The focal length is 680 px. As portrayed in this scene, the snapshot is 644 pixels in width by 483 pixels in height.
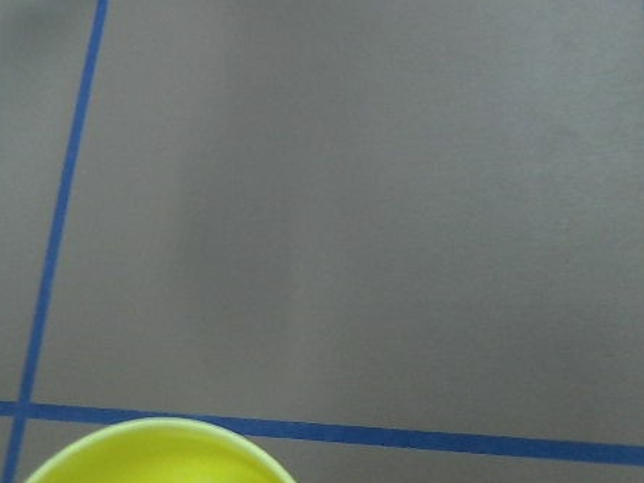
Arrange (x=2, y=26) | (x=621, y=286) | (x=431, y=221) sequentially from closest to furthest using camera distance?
1. (x=621, y=286)
2. (x=431, y=221)
3. (x=2, y=26)

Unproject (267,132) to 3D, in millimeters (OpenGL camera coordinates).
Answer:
(-38, 77, -472)

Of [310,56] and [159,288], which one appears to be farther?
[310,56]

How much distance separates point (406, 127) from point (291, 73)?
9.4 centimetres

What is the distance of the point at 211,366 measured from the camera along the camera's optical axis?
1.407 feet

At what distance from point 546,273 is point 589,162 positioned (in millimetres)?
75

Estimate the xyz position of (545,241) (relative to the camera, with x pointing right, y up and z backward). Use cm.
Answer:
(13.2, 0.0, -41.5)

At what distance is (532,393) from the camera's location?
392mm

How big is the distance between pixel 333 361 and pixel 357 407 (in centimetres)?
3.1

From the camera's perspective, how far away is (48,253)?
0.47m

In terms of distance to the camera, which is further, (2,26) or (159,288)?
(2,26)

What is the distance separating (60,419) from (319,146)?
25.0 cm

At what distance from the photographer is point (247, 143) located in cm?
47.2

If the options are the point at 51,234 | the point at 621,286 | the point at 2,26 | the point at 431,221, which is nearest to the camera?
the point at 621,286

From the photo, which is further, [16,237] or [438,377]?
[16,237]

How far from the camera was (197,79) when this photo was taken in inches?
19.50

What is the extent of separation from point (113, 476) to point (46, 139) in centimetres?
37.2

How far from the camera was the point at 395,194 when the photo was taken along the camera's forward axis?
1.446ft

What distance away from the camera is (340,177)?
45.1 cm

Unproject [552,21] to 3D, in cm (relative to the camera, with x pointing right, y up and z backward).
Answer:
(15.2, 14.6, -45.6)

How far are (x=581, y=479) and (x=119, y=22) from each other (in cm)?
44.9

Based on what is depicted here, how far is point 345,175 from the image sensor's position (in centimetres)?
45.1

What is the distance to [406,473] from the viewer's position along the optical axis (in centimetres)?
39.1
